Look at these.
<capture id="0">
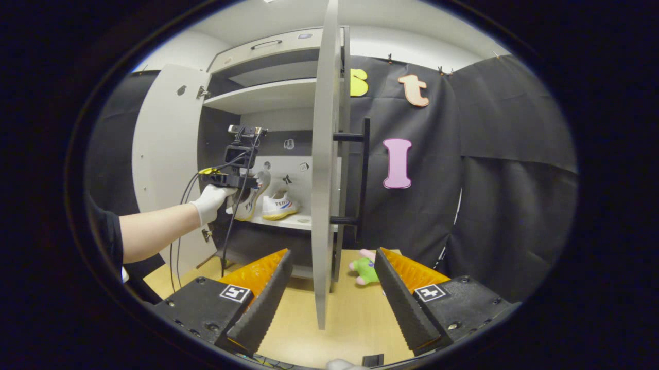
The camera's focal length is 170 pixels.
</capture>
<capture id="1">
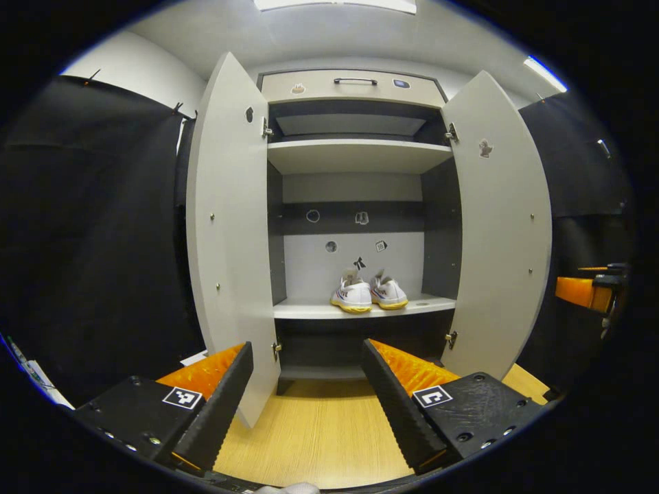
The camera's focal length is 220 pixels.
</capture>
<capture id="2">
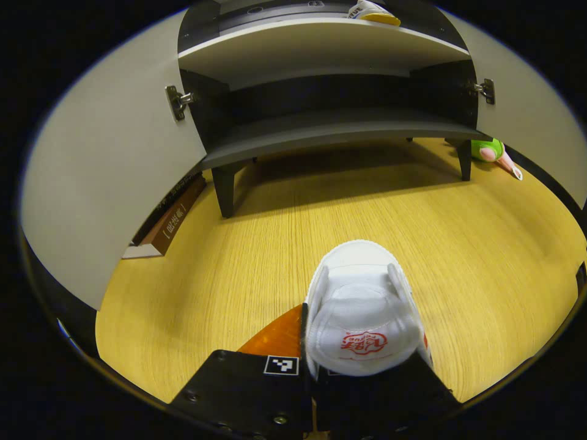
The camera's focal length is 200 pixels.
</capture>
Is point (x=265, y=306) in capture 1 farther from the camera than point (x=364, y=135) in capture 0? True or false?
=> True
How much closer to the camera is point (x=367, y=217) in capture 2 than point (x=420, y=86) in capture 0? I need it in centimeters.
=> 46.9 cm
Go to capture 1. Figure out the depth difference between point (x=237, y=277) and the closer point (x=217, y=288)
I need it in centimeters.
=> Approx. 5.6 cm
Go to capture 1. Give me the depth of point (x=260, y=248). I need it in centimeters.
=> Approx. 38.9 cm
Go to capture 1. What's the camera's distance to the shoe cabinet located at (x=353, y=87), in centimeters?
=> Approx. 40.1 cm
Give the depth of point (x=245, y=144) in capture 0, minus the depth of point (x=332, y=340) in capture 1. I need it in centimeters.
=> -30.1 cm
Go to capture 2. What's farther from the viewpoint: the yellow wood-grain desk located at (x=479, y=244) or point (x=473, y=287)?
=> The yellow wood-grain desk located at (x=479, y=244)
